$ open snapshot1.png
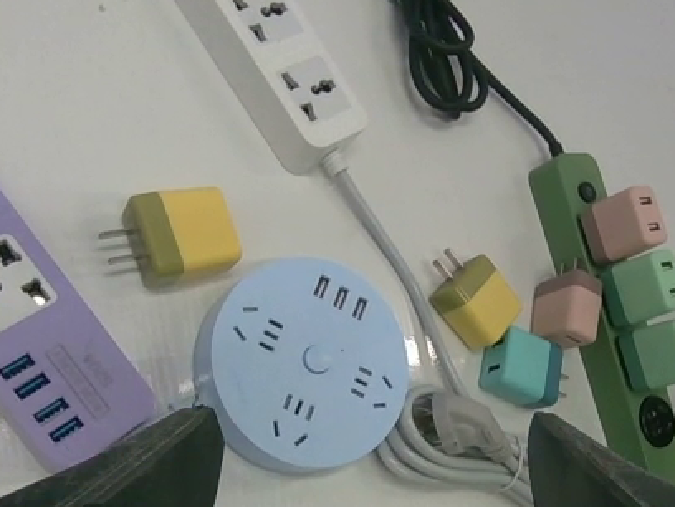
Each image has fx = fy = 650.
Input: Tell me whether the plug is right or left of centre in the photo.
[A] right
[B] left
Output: [A]
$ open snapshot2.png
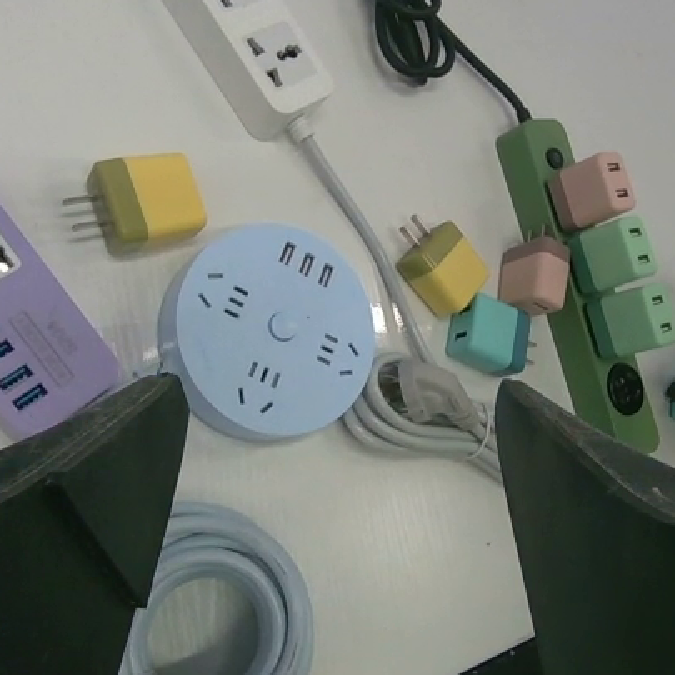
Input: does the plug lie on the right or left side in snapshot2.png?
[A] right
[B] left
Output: [A]
